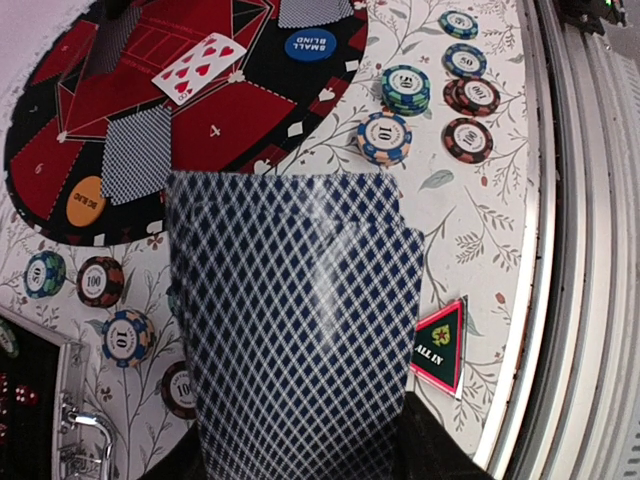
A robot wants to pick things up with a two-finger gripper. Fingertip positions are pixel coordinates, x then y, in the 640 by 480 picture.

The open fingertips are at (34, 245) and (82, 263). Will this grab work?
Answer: No

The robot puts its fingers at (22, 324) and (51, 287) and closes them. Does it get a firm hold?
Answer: No

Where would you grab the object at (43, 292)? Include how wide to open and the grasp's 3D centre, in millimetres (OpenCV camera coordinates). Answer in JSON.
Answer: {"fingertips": [[43, 313], [59, 241]], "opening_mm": 66, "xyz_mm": [-234, 37, 235]}

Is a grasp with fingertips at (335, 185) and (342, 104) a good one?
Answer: No

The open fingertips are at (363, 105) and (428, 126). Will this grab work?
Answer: No

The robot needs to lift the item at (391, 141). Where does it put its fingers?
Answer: [[343, 136], [423, 149]]

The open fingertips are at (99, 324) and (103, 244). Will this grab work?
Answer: Yes

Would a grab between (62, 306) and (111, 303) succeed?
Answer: No

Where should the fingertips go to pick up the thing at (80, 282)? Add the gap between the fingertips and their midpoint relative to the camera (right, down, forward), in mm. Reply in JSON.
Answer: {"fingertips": [[95, 321], [113, 245]], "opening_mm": 63, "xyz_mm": [-167, 38, 230]}

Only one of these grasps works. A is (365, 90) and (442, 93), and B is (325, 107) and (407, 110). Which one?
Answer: A

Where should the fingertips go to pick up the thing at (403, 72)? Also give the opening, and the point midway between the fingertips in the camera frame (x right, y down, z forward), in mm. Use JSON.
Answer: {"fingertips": [[368, 85], [441, 101]], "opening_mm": 62, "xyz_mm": [72, -116, 256]}

